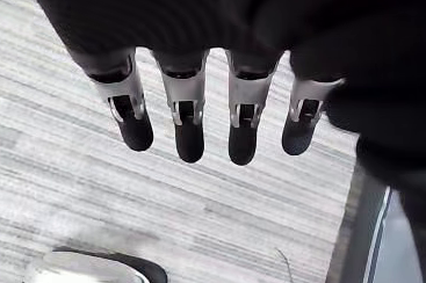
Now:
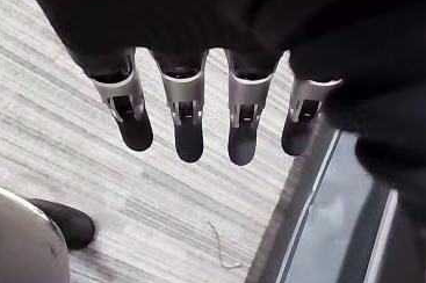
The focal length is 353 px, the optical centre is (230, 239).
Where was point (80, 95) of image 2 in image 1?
hidden
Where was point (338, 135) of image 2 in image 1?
hidden
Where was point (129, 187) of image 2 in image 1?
[195, 224]
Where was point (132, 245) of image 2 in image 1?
[206, 280]
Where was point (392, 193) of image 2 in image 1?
out of view
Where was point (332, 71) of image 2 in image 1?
on the gripper
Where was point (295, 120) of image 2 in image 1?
on the gripper
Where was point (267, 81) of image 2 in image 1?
on the gripper
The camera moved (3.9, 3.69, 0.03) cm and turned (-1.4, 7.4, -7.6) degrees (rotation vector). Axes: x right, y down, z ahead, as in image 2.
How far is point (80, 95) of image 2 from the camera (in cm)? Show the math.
Same point in image 1: hidden, so can't triangulate
Estimated depth ≈ 60.7 cm
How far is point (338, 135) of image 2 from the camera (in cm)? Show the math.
Same point in image 1: hidden, so can't triangulate
Estimated depth ≈ 65.3 cm
